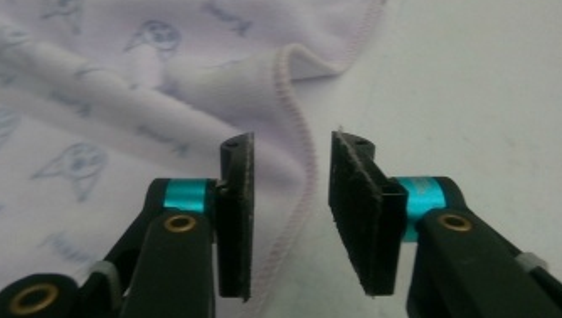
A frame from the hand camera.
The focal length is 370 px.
The surface at column 34, row 152 lies at a distance from the stitched hem at column 305, row 165 of about 12.1cm.
The z-distance from the camera to the stitched hem at column 305, row 165 is 14.1cm.
Going straight from the surface at column 369, row 271 to the surface at column 41, row 241 covers 12.3cm.
Of the surface at column 34, row 152 and the surface at column 369, row 271, the more distant from the viewpoint is the surface at column 34, row 152.
